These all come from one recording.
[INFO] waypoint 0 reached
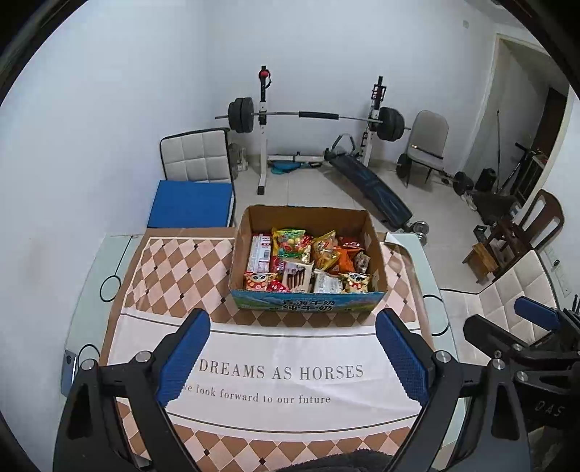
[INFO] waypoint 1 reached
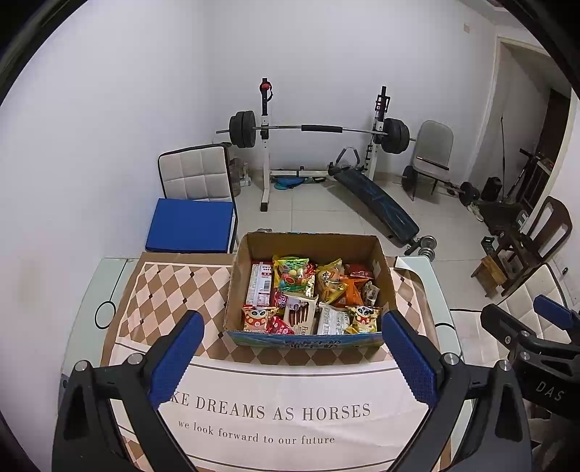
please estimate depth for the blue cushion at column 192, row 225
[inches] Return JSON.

{"value_in": 39.5}

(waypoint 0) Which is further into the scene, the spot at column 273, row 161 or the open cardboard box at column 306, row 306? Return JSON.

{"value": "spot at column 273, row 161"}

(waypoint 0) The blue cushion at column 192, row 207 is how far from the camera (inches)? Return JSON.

{"value_in": 40.5}

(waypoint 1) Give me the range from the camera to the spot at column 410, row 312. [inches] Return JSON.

{"value_in": 19.8}

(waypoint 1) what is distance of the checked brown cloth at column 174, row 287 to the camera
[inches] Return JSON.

{"value_in": 21.8}

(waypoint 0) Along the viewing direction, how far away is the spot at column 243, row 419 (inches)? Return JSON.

{"value_in": 13.7}

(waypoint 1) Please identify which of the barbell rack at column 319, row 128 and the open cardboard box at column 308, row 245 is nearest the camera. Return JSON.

{"value": "open cardboard box"}

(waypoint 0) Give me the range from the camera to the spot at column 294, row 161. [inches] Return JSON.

{"value_in": 84.8}

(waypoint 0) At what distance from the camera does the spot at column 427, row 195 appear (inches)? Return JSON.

{"value_in": 82.2}

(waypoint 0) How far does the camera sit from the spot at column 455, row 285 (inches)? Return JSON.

{"value_in": 53.8}

